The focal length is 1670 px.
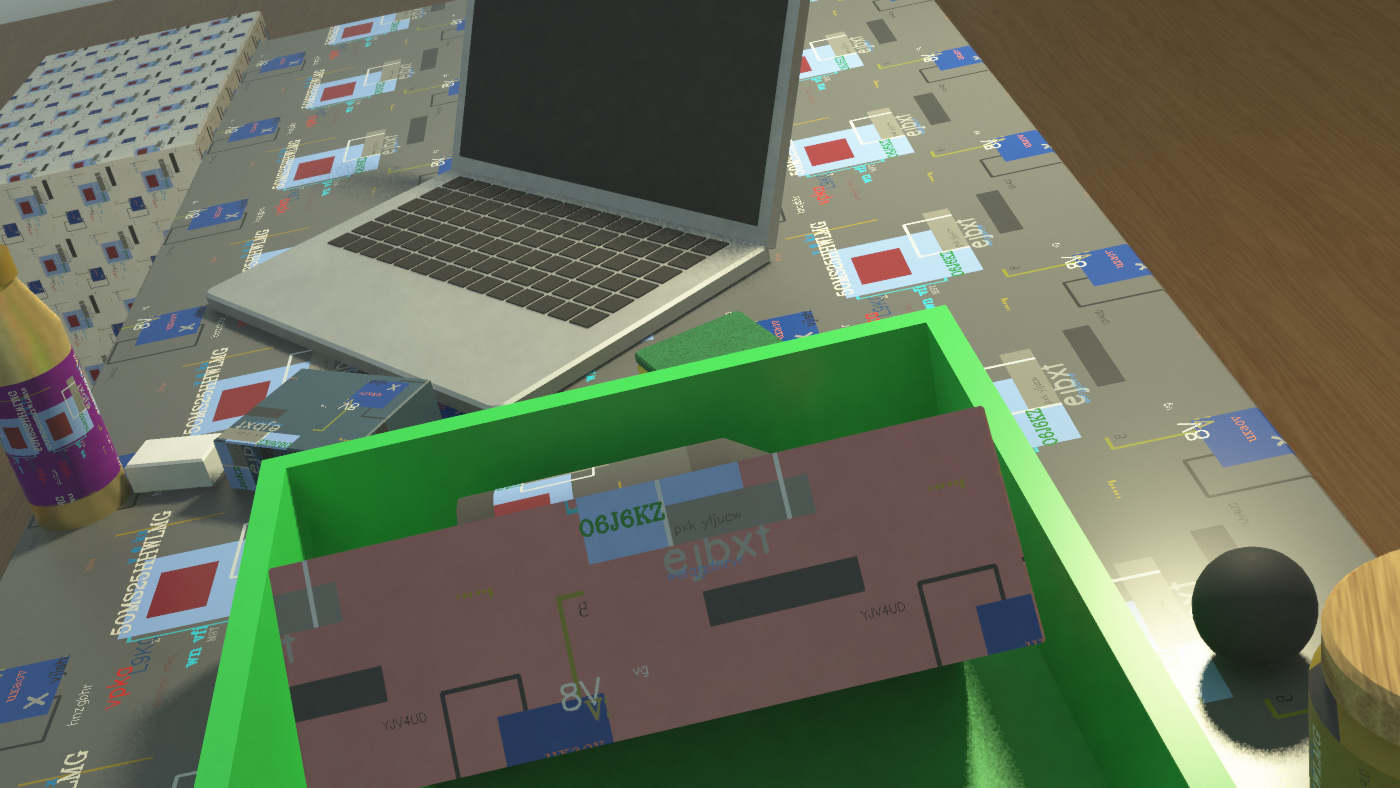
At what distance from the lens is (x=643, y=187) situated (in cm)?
102.7

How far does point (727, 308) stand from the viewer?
0.92 m

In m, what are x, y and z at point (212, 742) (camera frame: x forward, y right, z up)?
(0.549, -0.160, -0.115)

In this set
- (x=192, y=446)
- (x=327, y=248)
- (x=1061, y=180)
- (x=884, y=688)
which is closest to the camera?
(x=884, y=688)

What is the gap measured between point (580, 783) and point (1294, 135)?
218.3cm

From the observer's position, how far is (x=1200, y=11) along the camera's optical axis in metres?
3.05

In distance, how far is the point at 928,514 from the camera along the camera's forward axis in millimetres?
466

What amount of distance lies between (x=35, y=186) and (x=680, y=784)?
79.86 inches

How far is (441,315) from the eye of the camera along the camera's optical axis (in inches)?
37.68

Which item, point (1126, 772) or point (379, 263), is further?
point (379, 263)

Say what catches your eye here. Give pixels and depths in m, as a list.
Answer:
- ball (1254, 607): 0.572 m
- block (175, 464): 0.851 m

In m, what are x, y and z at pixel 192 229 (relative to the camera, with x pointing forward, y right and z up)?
(1.192, -0.362, 0.117)

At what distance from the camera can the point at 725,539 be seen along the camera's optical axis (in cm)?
46.6

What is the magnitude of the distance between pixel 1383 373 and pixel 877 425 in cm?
137.0

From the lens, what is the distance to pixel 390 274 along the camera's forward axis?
3.356ft

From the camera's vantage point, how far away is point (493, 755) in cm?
45.6

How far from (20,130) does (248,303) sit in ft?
5.69

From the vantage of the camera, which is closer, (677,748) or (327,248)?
(677,748)
